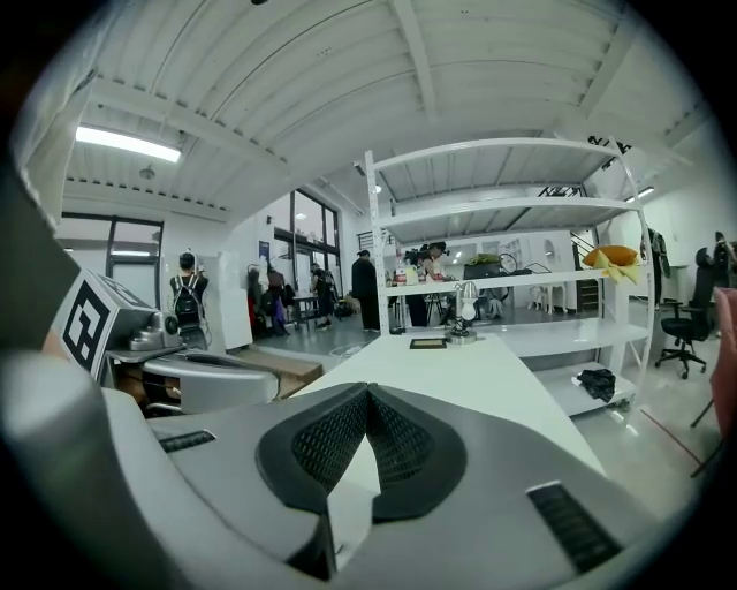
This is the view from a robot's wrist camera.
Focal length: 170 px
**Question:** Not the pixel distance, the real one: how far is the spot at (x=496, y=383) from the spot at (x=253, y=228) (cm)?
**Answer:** Best guess: 432.0 centimetres.

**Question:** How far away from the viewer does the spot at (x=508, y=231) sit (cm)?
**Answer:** Looks like 111.6 centimetres.

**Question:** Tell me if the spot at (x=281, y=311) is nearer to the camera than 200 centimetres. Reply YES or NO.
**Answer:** NO

